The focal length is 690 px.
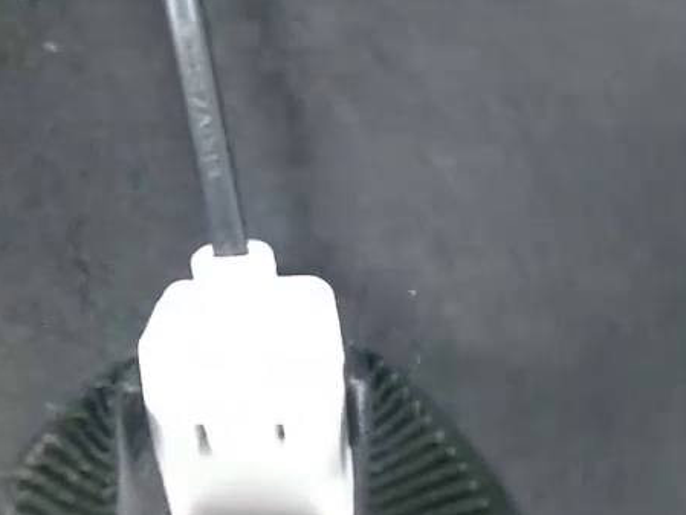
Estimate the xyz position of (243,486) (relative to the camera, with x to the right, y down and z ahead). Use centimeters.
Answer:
(-1.7, 3.9, 11.6)

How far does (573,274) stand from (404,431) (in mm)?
54

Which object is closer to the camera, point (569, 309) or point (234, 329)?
point (234, 329)

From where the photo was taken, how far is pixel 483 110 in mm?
126

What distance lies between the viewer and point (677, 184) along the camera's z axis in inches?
5.19

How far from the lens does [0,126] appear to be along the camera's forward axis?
131mm

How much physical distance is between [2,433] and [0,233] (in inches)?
2.36

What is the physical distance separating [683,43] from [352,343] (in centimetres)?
8.3

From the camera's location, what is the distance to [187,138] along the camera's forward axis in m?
0.132

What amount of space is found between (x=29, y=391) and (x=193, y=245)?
6.2 cm

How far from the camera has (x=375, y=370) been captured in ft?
0.416

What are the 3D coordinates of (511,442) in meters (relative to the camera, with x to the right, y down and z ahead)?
(0.039, 0.044, 0.167)

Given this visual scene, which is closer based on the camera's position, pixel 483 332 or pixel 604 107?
pixel 604 107

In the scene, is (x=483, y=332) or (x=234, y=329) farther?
(x=483, y=332)

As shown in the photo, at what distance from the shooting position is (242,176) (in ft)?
0.446

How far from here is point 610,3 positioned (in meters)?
0.117

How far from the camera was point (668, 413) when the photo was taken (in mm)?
159

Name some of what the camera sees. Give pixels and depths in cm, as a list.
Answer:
- white two-prong plug [242,359]: 11.0 cm
